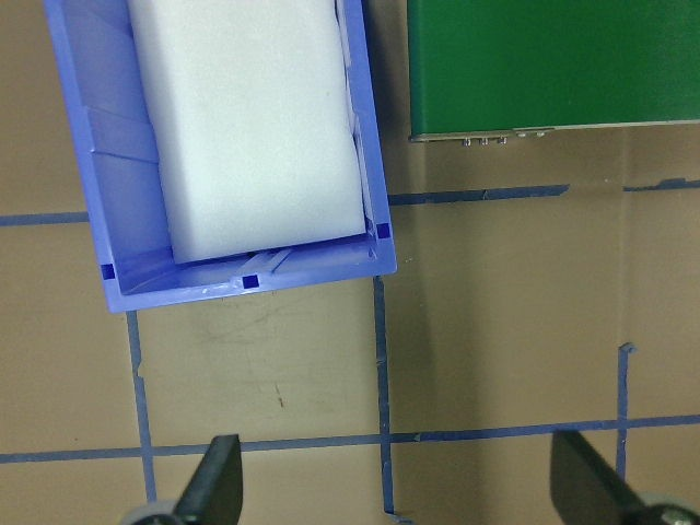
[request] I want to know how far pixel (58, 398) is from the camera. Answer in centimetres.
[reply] The camera is separated from pixel (58, 398) by 51.0 cm.
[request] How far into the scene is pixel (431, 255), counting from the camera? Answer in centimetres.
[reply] In camera coordinates, pixel (431, 255) has a depth of 48.7 cm.
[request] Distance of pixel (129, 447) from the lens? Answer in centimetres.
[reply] The camera is separated from pixel (129, 447) by 51.8 cm.
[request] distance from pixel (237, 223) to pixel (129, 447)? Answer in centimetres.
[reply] The distance separating pixel (237, 223) and pixel (129, 447) is roughly 26.9 cm.
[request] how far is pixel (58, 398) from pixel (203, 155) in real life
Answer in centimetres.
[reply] From pixel (203, 155) to pixel (58, 398) it is 29.5 cm.
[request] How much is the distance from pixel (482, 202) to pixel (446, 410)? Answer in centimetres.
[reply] The straight-line distance between pixel (482, 202) and pixel (446, 410) is 21.1 cm.
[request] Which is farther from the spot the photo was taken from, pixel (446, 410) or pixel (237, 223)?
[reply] For pixel (446, 410) versus pixel (237, 223), the deeper object is pixel (446, 410).
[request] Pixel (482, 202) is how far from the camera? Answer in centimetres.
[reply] In camera coordinates, pixel (482, 202) has a depth of 48.0 cm.
